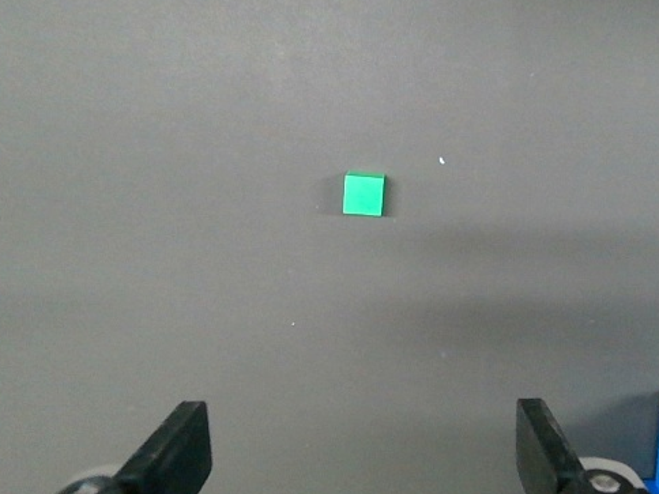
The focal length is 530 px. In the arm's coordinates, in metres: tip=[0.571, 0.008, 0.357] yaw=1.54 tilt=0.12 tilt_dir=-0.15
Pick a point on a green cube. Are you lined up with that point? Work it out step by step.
Green cube: at (364, 195)
Spot straight below the gripper: (392, 223)
Gap right in the picture: about -0.025 m
Gap up in the picture: about 0.031 m
Picture right, in the arm's axes = (cos(yaw), sin(yaw)) = (cos(1.54), sin(1.54)) = (0.031, 1.000)
Picture up, in the arm's axes = (-sin(yaw), cos(yaw)) = (-1.000, 0.031)
Move = gap right * picture right + gap up * picture up = -0.025 * (0.031, 1.000) + 0.031 * (-1.000, 0.031) = (-0.032, -0.024) m
Goal = tip + move = (0.571, 0.008) + (-0.032, -0.024) = (0.539, -0.016) m
Distance to move = sqrt((-0.032)^2 + (-0.024)^2) = 0.040 m
Lined up (within 0.02 m)? 0.040 >= 0.02, so no
